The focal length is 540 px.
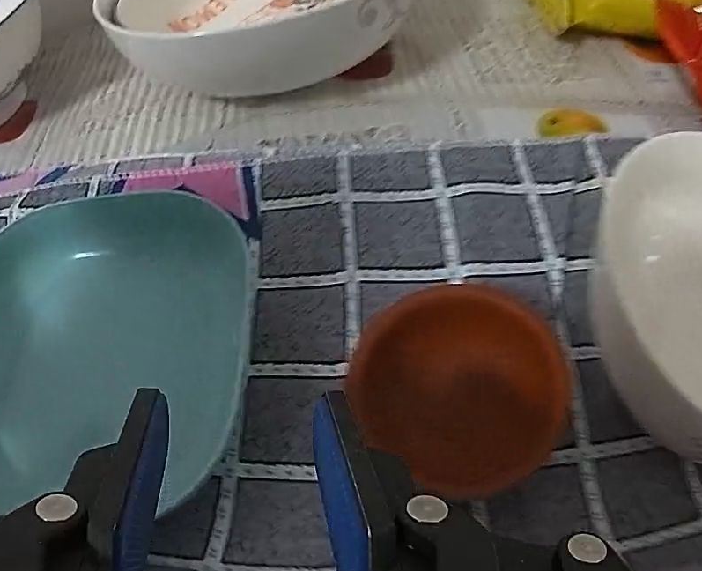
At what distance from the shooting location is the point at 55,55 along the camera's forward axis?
361 millimetres

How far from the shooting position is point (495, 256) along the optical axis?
0.22 m

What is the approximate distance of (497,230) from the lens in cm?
22.5

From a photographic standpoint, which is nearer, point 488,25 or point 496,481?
point 496,481

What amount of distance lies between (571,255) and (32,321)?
0.24 meters

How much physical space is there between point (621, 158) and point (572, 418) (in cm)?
13.2

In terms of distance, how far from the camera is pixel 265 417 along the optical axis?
19.1 cm

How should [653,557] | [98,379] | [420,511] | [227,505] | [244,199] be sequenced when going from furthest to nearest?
[244,199] > [98,379] > [227,505] > [653,557] > [420,511]

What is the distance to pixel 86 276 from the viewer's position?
225mm

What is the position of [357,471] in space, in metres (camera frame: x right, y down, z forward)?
(0.002, 0.031, 0.086)

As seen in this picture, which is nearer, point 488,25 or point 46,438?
point 46,438

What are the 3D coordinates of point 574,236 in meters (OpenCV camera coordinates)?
(0.098, -0.020, 0.221)

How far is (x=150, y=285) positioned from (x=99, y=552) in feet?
0.56

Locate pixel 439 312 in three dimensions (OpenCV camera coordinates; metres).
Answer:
(0.030, 0.009, 0.182)

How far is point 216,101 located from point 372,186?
12.2 centimetres

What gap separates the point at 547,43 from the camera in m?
0.31

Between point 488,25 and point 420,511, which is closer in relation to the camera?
point 420,511

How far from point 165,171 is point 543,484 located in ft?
0.70

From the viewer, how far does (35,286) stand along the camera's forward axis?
22.0cm

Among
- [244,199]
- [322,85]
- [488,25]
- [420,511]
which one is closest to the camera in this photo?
[420,511]

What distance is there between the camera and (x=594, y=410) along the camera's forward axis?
7.22 inches

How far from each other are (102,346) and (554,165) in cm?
21.9

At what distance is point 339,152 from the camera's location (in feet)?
0.81
